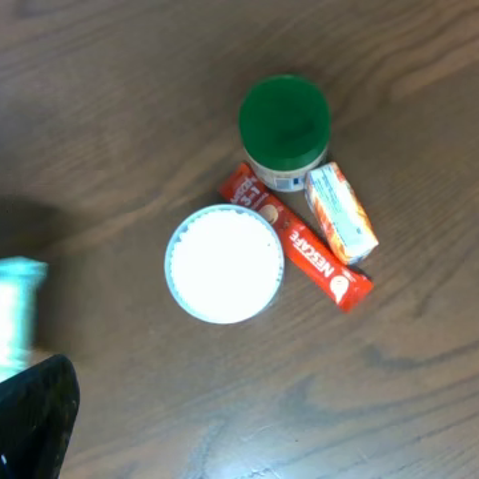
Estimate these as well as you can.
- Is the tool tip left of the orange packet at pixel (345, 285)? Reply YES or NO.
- YES
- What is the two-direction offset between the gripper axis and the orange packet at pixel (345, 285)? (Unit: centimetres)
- right by 4.3 centimetres, then down by 11.0 centimetres
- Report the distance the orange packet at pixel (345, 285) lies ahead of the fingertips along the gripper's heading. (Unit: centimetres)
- 23.3 centimetres
